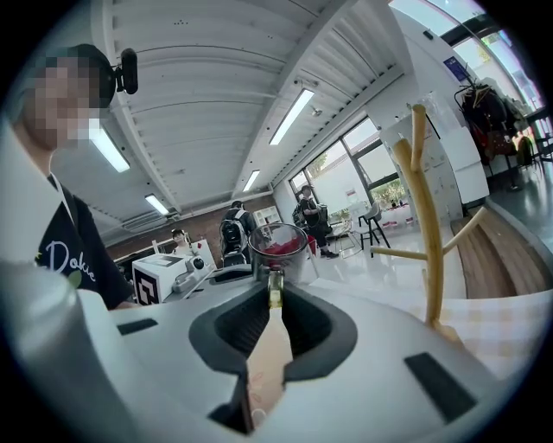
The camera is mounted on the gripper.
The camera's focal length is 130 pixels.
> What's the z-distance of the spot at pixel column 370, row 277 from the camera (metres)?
1.44
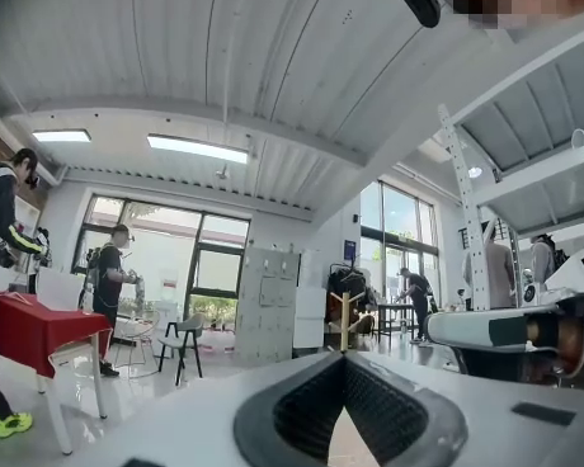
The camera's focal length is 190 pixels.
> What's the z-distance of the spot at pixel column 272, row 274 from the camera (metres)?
3.14
